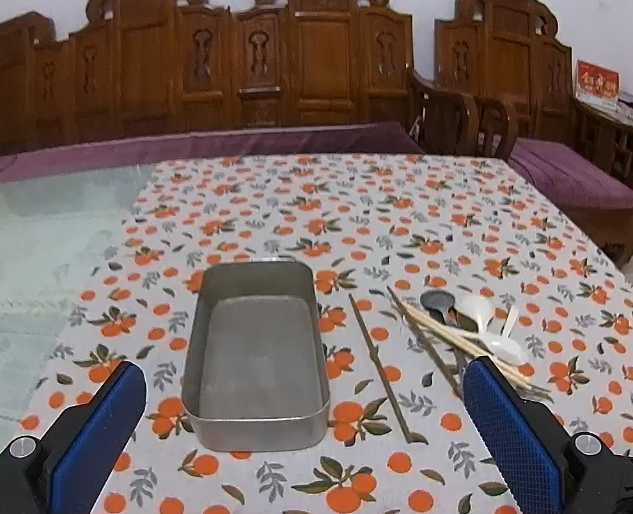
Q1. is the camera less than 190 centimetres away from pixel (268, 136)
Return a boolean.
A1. true

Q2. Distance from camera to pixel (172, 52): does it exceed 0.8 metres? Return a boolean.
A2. true

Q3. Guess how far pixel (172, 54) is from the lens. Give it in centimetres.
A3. roughly 130.3 centimetres

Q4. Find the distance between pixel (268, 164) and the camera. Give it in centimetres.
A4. roughly 82.8 centimetres

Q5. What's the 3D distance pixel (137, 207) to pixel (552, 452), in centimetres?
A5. roughly 72.0 centimetres

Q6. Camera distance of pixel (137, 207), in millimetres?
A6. roughly 664 millimetres

